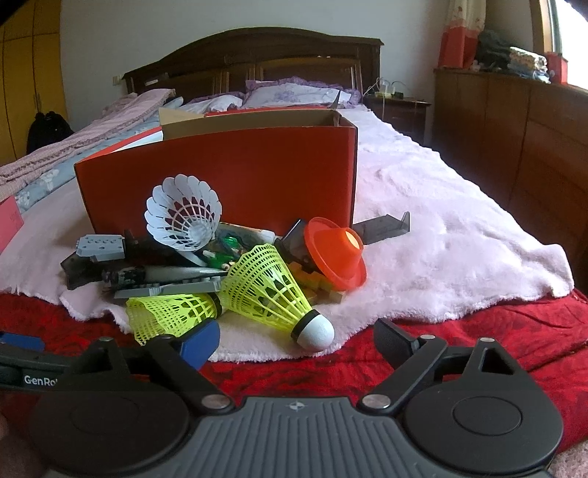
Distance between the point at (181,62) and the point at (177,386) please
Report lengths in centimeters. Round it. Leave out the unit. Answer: 242
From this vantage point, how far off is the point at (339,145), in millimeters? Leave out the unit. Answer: 231
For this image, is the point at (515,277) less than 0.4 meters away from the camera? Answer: yes
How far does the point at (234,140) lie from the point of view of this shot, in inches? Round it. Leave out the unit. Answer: 9
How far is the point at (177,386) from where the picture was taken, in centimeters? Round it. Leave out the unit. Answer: 6
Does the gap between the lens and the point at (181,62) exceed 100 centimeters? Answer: yes
